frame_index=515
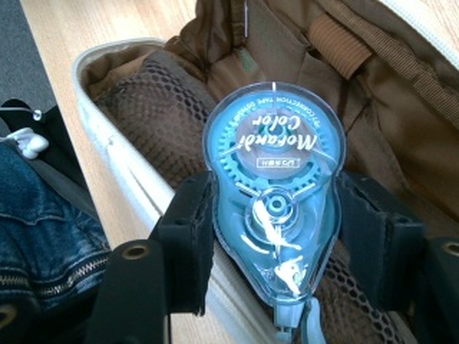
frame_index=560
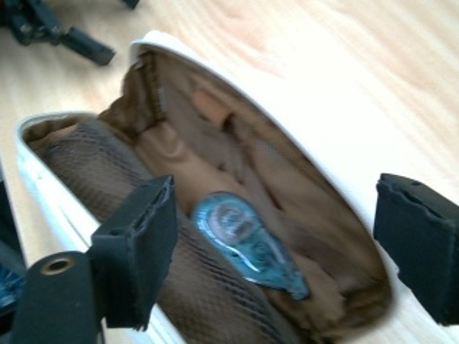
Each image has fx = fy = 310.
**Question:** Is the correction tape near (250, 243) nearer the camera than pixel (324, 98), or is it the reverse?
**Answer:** The correction tape near (250, 243).

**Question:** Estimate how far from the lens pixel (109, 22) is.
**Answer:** 13.2 inches.

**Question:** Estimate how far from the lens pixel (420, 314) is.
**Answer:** 7.8 inches.

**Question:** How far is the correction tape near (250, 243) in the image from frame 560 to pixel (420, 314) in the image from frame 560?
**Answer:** 4.9 inches.

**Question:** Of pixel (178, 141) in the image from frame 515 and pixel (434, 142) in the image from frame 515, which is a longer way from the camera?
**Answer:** Pixel (178, 141) in the image from frame 515.

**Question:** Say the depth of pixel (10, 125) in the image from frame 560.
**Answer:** 11.4 inches.

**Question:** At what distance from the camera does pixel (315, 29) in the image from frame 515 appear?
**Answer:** 4.7 inches.

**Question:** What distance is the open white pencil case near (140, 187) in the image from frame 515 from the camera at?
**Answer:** 4.9 inches.

